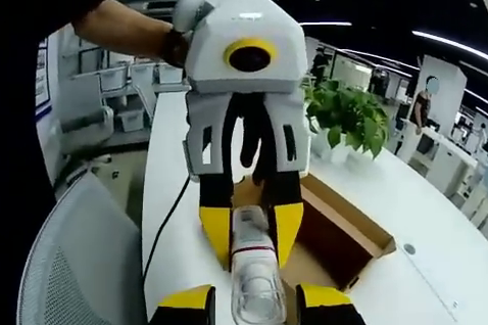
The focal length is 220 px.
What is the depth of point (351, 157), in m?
0.846
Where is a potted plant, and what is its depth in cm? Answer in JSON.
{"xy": [350, 117], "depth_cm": 61.6}
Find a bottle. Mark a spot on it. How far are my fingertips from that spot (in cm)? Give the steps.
Where the fingertips would meet: pixel (273, 280), depth: about 12.8 cm
Bottle: pixel (257, 292), depth: about 9.9 cm
Forward = object depth - fingertip depth = 9.9 - 12.8 = -2.9 cm
Right of the fingertips: about -1.0 cm
Down from the fingertips: about -0.5 cm
Straight-line distance = sqrt(forward^2 + right^2 + down^2) = sqrt((-2.9)^2 + (-1.0)^2 + (-0.5)^2) = 3.1 cm
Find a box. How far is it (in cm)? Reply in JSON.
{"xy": [339, 241], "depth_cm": 35.8}
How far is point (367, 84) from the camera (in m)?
4.779
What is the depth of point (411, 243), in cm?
46.1
